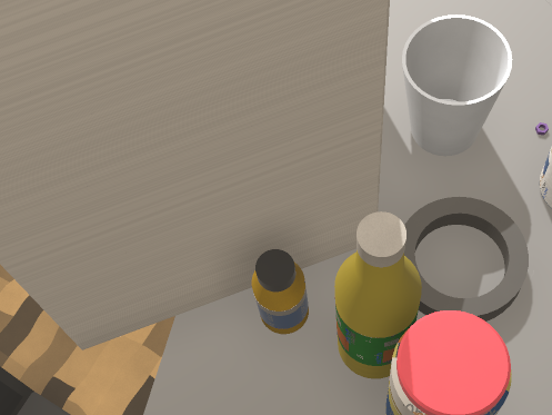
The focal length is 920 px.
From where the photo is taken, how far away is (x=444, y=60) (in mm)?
813

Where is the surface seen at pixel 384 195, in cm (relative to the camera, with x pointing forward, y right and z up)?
(82.6, 9.7, 1.1)

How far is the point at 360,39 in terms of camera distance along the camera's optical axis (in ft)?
1.724

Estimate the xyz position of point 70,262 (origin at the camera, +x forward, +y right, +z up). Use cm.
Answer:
(63.4, -14.4, -3.8)

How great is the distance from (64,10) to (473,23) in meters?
0.442

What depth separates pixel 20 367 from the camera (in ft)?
2.572

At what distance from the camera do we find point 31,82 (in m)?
0.452

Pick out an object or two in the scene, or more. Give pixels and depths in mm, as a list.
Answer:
- bottle (375, 296): 608 mm

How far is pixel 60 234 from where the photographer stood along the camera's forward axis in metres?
0.595

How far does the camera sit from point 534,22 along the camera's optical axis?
0.890 meters

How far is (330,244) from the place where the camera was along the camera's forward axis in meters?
0.776

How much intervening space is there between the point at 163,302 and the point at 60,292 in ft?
0.362

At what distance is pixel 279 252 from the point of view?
700mm
